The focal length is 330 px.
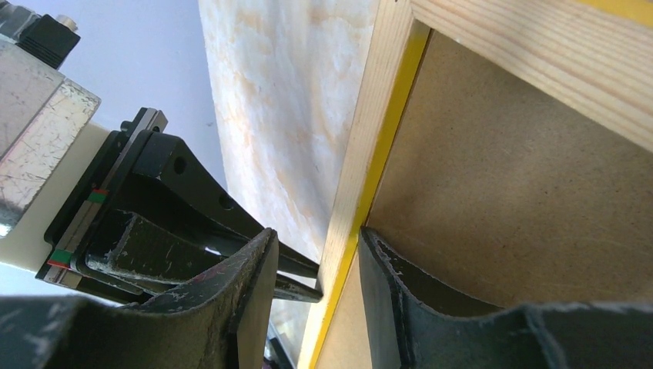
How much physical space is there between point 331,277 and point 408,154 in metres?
0.093

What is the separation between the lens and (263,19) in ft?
0.688

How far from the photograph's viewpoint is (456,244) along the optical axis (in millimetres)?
106

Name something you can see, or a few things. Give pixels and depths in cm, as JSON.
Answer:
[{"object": "backing board", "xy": [501, 193], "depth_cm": 8.7}]

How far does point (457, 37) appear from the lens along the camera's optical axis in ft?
0.261

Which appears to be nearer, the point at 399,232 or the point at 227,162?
the point at 399,232

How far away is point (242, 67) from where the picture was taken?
0.274 metres

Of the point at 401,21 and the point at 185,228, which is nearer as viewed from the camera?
the point at 401,21

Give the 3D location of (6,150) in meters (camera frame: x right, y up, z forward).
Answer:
(-0.073, 0.008, 0.075)

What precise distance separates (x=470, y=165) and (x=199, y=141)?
44.2 cm

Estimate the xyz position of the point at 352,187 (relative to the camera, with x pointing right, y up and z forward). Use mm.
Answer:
(10, 0, 136)

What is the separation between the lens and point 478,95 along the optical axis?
8.5 centimetres

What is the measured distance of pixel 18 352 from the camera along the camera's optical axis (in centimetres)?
2.9

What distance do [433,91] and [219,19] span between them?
0.263 metres

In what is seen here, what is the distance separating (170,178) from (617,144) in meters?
0.140

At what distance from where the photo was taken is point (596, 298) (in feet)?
0.243

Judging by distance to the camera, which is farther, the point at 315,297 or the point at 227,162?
the point at 227,162

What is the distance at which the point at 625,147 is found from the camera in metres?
0.063
